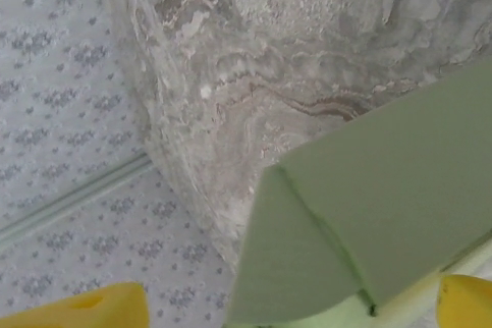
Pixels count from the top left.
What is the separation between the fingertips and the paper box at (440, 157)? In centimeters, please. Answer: ~4.9 cm
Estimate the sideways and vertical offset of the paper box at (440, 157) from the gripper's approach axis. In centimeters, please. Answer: right by 3.6 cm, then up by 2.8 cm
